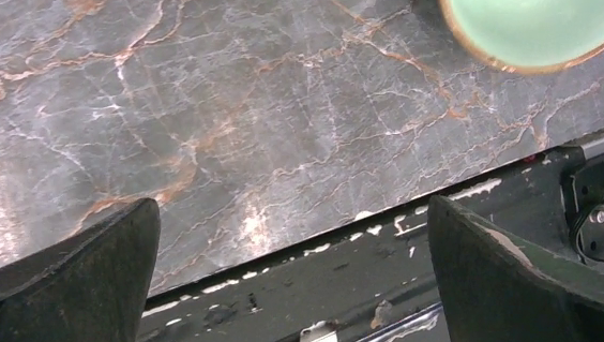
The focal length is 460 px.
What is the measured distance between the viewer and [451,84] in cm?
27.4

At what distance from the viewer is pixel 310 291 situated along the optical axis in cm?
24.8

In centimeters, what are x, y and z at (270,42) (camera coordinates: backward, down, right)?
(-23.0, -6.4, -1.6)

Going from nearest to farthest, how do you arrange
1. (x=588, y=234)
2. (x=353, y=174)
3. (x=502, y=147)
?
1. (x=353, y=174)
2. (x=502, y=147)
3. (x=588, y=234)

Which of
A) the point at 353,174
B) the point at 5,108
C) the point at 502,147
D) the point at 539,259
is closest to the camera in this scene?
the point at 539,259

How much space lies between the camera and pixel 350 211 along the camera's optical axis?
25.5 centimetres

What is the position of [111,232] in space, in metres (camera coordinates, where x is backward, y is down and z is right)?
(-0.113, 0.015, -0.046)

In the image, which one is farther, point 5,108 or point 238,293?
point 238,293

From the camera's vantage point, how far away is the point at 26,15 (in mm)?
189

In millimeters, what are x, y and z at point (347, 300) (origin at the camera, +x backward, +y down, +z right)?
(-257, 71, 25)

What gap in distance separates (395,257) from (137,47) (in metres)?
0.177

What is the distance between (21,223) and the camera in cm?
19.4

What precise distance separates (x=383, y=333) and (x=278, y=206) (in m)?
0.097

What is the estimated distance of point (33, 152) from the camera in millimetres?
194

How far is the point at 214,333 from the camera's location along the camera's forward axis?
9.04 inches

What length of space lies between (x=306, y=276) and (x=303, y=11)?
138mm

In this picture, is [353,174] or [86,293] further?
[353,174]

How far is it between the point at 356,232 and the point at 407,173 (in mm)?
46

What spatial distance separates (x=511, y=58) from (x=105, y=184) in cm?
20.6

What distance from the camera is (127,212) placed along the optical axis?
0.416 feet

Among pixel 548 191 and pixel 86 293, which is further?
pixel 548 191

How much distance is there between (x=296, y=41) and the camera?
23.5 cm

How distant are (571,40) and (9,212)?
0.281 meters
